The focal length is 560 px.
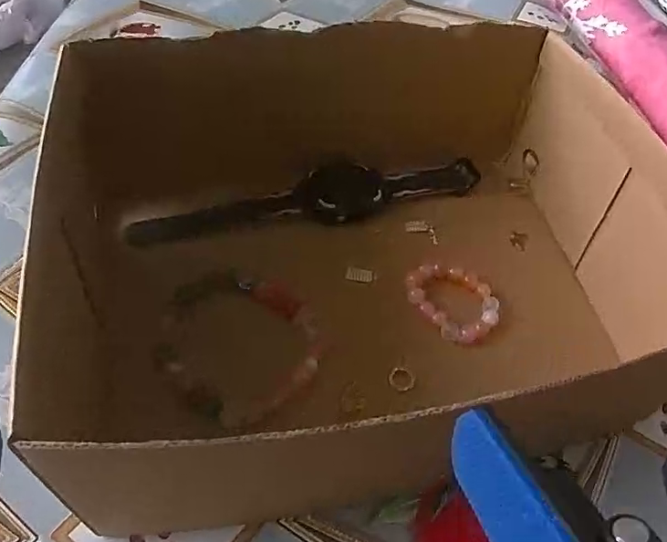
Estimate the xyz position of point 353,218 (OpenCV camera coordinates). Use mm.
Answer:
(12, -31, 336)

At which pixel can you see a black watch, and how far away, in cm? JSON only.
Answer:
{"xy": [335, 193], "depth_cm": 33.6}

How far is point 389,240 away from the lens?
336 millimetres

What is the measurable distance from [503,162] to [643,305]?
158mm

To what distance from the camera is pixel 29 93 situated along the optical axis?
399 mm

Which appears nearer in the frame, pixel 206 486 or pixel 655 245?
pixel 206 486

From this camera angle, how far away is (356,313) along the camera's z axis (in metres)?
0.299

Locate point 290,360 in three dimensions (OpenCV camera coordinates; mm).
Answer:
(-21, 44, 276)

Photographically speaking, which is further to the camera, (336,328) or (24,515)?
(336,328)

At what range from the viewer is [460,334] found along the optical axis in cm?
29.6

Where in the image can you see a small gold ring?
[401,376]

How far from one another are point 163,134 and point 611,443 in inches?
11.95

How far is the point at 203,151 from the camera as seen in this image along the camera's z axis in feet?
1.044

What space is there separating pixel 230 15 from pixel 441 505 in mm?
484

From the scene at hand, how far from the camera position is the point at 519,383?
0.284m

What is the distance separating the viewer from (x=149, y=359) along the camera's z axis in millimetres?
263

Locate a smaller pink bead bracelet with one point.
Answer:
[453,302]

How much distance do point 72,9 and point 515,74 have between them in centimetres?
46.1

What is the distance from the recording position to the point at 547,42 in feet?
1.065

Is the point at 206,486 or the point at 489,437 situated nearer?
the point at 489,437
